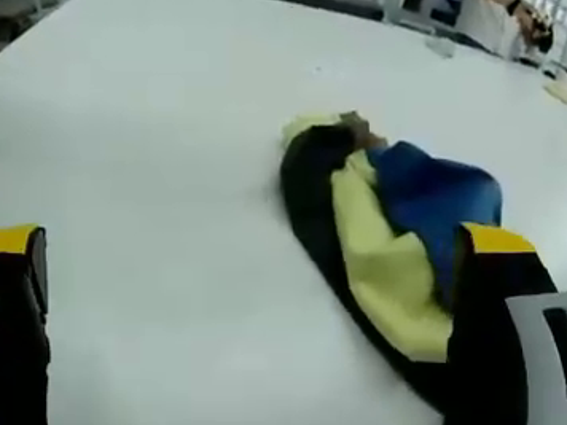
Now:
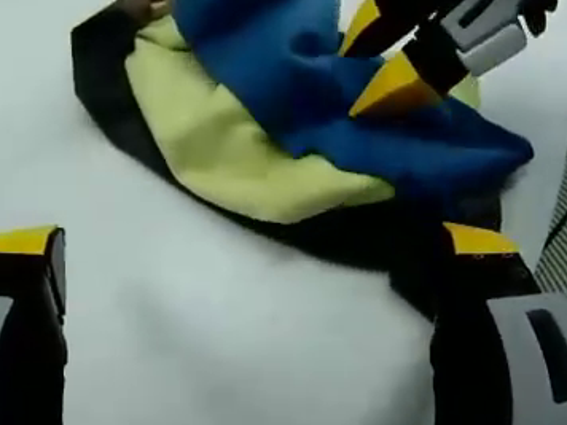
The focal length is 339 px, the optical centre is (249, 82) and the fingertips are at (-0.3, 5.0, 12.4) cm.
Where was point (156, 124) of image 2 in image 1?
[351, 236]
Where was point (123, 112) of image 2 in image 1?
[310, 212]
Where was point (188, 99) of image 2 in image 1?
[381, 229]
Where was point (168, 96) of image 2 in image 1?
[367, 219]
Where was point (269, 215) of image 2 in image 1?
[404, 348]
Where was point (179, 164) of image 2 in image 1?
[358, 275]
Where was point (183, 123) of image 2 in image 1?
[376, 245]
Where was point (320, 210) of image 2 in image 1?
[439, 361]
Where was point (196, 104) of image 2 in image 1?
[386, 236]
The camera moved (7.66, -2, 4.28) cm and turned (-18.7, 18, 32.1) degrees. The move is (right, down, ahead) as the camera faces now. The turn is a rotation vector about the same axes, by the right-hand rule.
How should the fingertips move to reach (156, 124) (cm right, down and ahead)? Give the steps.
Same point in image 1: (351, 236)
Lens distortion: too large to triangulate
Depth ≈ 18.4 cm
Right of the camera ≈ -5.2 cm
Down from the camera ≈ 2.4 cm
From the fingertips = (right, down, depth) − fingertips = (-5.2, 2.4, 18.4) − (-0.3, 5.0, 12.4) = (-4.9, -2.6, 6.0) cm
Is that point where the fingertips would close? no
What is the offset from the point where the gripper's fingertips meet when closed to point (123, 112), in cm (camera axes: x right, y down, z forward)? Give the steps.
Same point in image 1: (310, 212)
Lens distortion: too large to triangulate
Depth ≈ 21.0 cm
Right of the camera ≈ -8.2 cm
Down from the camera ≈ 1.9 cm
From the fingertips = (right, down, depth) − fingertips = (-8.2, 1.9, 21.0) − (-0.3, 5.0, 12.4) = (-7.9, -3.1, 8.6) cm
Is that point where the fingertips would close? no
